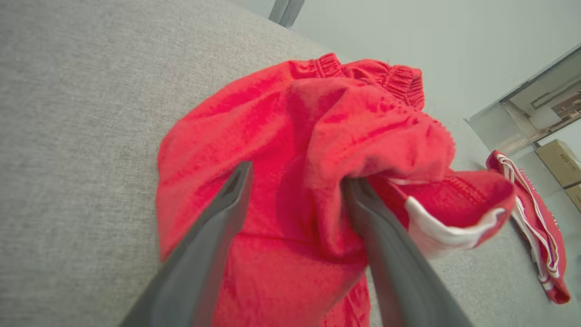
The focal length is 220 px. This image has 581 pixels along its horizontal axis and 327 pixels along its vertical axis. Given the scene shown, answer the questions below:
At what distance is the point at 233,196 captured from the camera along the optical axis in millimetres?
83

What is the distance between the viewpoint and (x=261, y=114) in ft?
0.42

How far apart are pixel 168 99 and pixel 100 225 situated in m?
0.08

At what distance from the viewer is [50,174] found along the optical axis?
0.09 m

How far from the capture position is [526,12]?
24.76 inches

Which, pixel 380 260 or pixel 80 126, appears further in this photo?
pixel 80 126

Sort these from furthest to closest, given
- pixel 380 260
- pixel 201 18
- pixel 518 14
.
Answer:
pixel 518 14, pixel 201 18, pixel 380 260

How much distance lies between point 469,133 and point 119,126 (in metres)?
0.57

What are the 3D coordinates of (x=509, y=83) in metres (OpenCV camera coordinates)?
(0.903, -0.302, 0.869)

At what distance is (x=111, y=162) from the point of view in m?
0.11

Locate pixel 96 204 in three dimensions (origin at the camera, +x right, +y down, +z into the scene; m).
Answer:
(-0.086, 0.021, 0.096)

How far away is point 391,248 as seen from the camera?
67 mm

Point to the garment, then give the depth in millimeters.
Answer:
[295, 136], 126 millimeters

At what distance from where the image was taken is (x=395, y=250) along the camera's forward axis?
0.217 feet

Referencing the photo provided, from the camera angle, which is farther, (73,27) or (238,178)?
(73,27)

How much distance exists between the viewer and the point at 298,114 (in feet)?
0.41

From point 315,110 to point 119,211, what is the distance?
106 mm

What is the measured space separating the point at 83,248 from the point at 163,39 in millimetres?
151
